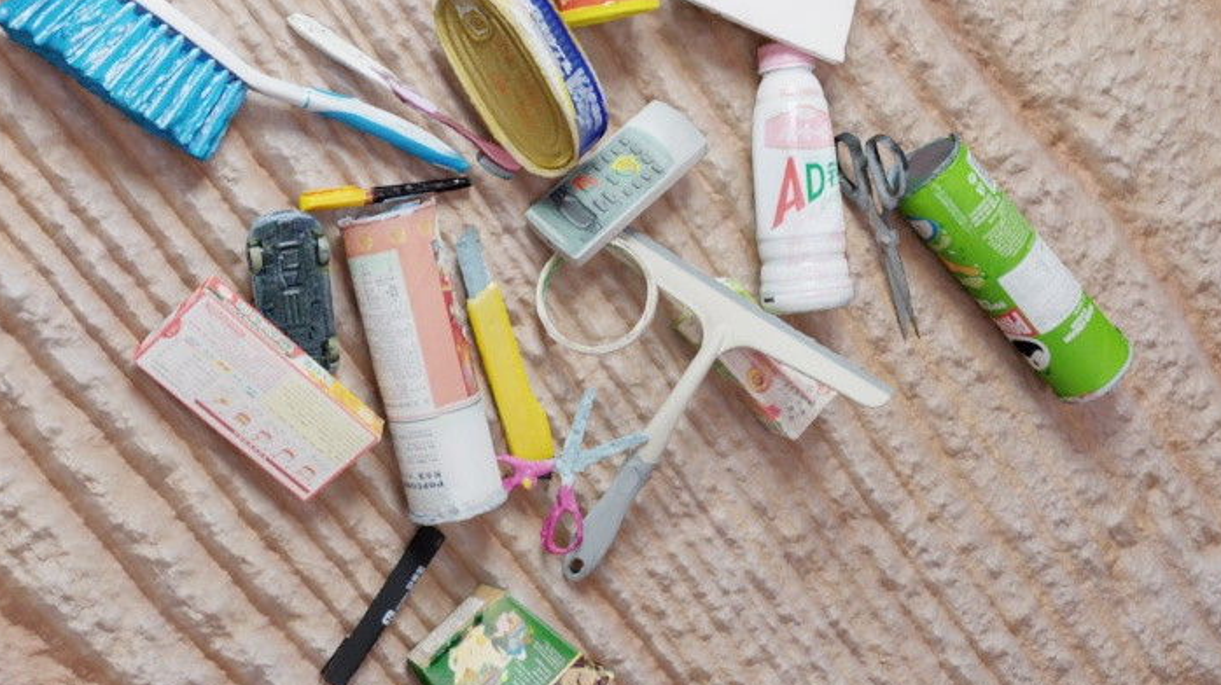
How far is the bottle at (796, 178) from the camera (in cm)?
117.6
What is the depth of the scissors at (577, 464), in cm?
114.4
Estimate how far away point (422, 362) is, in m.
1.063
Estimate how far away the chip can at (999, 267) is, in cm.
123.8
